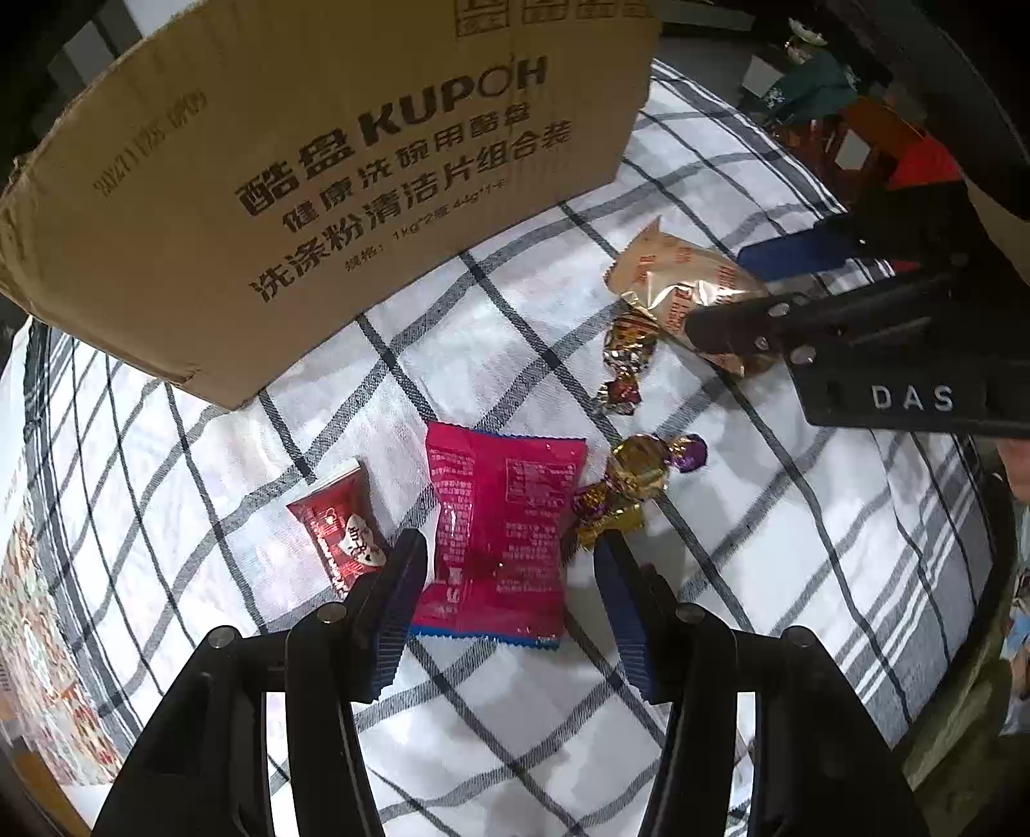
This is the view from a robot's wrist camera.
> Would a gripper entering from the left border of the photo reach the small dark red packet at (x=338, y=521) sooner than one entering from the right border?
yes
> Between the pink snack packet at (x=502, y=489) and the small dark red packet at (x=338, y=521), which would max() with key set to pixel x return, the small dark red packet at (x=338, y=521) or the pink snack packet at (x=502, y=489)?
the pink snack packet
